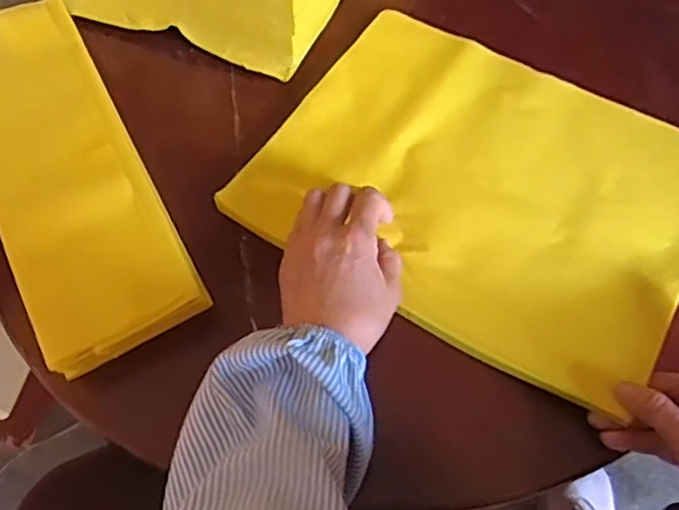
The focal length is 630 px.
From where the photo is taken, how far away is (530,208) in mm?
529

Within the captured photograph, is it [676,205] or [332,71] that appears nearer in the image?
[676,205]

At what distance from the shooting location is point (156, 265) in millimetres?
483

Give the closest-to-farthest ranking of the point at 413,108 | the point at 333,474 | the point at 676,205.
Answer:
the point at 333,474
the point at 676,205
the point at 413,108

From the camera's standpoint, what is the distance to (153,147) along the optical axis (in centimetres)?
58.2

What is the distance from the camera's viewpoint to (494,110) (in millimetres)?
565

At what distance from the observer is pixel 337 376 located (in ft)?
1.24

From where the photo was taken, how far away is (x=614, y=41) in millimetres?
596

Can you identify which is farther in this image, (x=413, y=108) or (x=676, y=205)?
(x=413, y=108)

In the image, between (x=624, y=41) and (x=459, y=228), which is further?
(x=624, y=41)

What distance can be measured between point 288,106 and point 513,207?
0.738ft

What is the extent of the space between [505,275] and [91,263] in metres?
0.32

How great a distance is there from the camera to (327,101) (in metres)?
0.58

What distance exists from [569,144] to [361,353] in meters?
0.28

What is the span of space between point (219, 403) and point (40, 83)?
1.129ft

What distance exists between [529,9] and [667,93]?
15.7cm

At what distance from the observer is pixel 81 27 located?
2.102 feet

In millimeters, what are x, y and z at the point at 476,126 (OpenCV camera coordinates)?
(123, -115, 561)

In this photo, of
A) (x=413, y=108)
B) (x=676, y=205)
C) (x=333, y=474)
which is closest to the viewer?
(x=333, y=474)

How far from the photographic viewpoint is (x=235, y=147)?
57.9 cm

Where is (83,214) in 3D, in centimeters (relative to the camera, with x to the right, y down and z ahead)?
(-19.9, -3.2, 50.0)

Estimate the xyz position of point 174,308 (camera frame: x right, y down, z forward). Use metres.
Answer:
(-0.123, 0.040, 0.479)

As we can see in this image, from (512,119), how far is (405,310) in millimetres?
207
